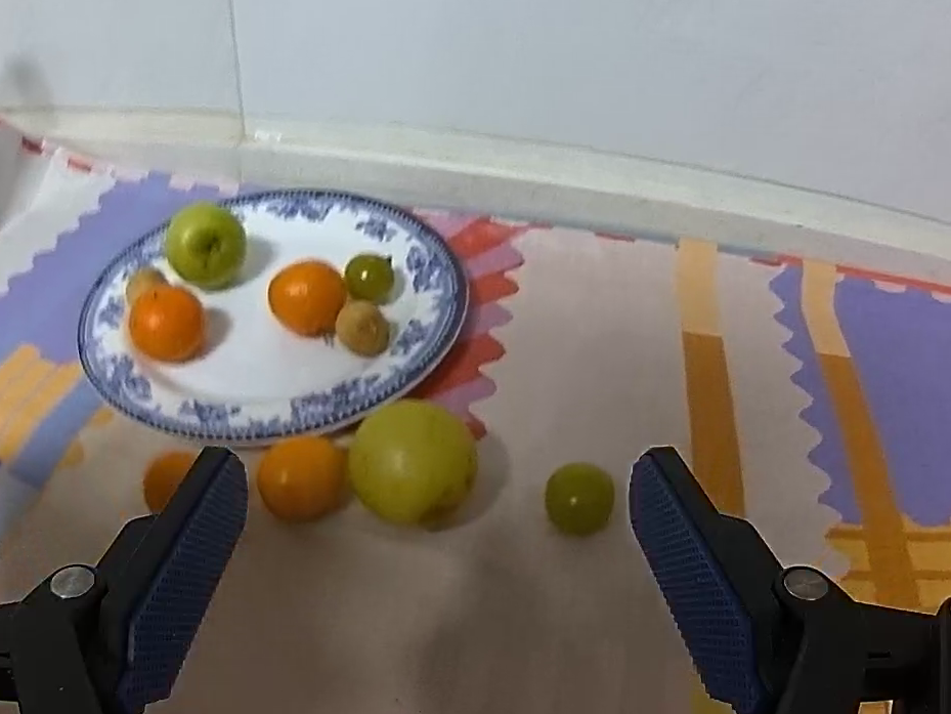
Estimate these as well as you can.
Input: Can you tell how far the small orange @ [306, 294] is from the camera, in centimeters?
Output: I'd say 30.7 centimeters.
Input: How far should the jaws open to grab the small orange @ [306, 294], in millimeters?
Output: Probably around 38 millimeters.
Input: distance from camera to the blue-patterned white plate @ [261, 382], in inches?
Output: It's about 11.7 inches away.
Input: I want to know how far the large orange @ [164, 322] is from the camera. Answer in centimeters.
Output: 29.1 centimeters from the camera.
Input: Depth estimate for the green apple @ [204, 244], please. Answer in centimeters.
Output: Roughly 33.7 centimeters.
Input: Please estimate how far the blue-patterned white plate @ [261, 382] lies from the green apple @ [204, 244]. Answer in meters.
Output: Roughly 0.092 meters.
